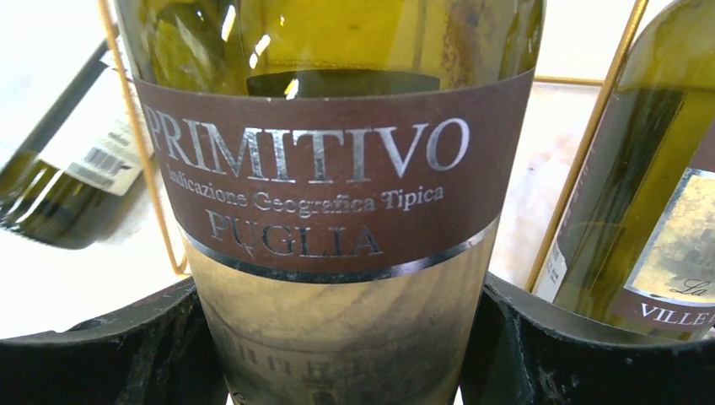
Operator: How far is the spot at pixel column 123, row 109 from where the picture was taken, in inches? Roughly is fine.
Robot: Looks like 10 in.
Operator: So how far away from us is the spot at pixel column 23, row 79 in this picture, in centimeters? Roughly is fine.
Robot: Depth: 36 cm.
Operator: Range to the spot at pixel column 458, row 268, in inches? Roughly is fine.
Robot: 3 in or so.
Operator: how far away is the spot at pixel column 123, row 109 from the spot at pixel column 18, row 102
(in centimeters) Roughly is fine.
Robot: Close to 19 cm.
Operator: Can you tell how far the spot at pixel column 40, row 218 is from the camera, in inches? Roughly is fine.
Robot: Somewhere near 10 in.
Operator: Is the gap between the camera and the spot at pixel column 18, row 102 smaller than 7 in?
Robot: No.
